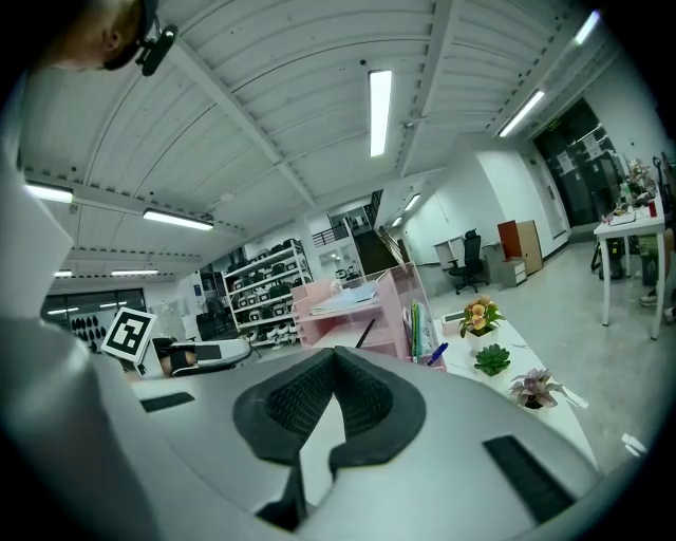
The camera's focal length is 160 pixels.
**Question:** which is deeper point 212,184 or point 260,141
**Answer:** point 212,184

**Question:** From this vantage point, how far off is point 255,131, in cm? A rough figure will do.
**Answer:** 124 cm

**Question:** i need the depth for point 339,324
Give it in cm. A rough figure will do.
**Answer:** 56 cm

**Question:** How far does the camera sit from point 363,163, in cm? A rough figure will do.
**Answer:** 267 cm

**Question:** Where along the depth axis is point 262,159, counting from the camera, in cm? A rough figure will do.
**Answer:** 187 cm

